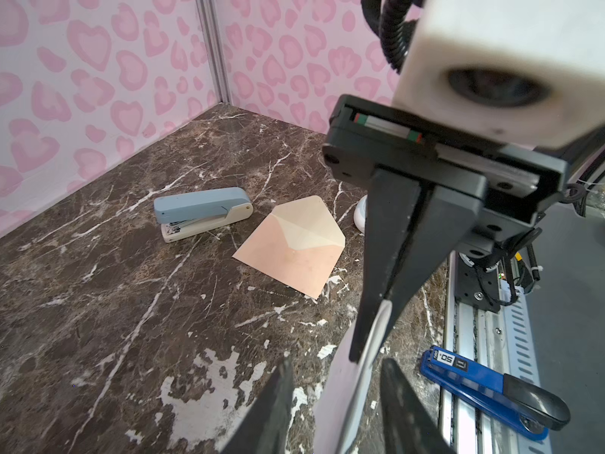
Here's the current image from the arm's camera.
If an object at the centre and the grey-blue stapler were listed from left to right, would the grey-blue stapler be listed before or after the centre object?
before
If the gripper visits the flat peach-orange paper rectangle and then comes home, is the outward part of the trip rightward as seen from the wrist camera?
no
